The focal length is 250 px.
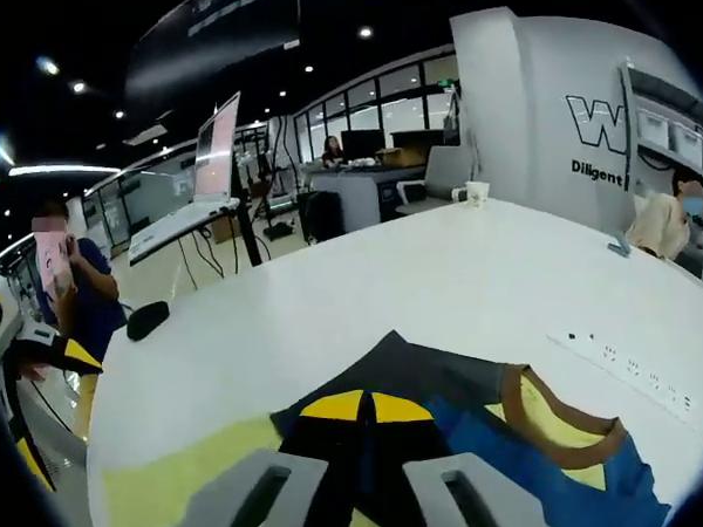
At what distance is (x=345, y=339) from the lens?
0.952 feet

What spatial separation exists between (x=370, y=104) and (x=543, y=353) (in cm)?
444.3

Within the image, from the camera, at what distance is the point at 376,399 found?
100mm

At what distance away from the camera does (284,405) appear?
20.6cm

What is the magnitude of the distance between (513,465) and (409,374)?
0.138 m

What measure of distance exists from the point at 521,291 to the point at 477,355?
0.563 ft

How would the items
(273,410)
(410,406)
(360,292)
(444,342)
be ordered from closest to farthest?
(410,406), (273,410), (444,342), (360,292)

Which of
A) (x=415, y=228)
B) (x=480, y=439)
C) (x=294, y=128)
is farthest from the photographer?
(x=294, y=128)

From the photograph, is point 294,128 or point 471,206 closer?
point 471,206

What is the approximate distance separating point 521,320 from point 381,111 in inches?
163.81

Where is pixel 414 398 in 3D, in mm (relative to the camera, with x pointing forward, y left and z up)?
(195, -56, -122)

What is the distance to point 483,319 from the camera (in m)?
0.286

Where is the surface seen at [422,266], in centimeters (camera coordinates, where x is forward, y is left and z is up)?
(43.8, -12.9, -0.5)

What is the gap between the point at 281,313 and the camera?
35.4 cm

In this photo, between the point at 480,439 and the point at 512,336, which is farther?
the point at 512,336

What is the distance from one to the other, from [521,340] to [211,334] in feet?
1.399

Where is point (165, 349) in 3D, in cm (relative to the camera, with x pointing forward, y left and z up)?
(29.0, 29.3, -12.8)

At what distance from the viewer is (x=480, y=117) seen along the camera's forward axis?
1790 mm

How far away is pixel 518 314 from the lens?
27.9 cm

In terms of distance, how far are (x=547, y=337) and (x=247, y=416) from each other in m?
0.355

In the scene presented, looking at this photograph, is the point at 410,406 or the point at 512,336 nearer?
the point at 410,406

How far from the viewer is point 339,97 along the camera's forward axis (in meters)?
4.109

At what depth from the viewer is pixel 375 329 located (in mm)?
299
